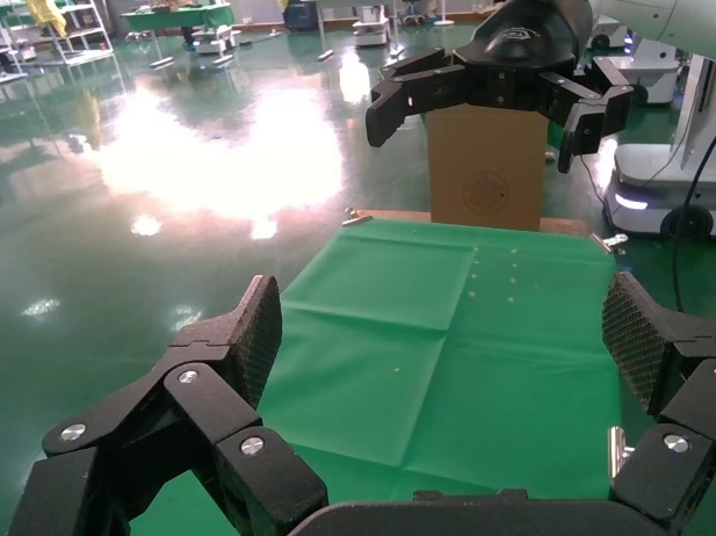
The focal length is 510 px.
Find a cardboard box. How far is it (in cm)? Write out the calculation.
Position in the image: (487, 140)
Edges: (428, 163), (543, 171)
Size in the image = sqrt((543 - 428)^2 + (171 - 163)^2) = 115 px
Real size ≈ 35.2 cm
Distance from the camera = focal length * real size / size in the image = 510 * 35.2 / 115 = 156.1 cm
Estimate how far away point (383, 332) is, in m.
0.800
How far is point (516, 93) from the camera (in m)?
0.324
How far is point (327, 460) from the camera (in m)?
0.611
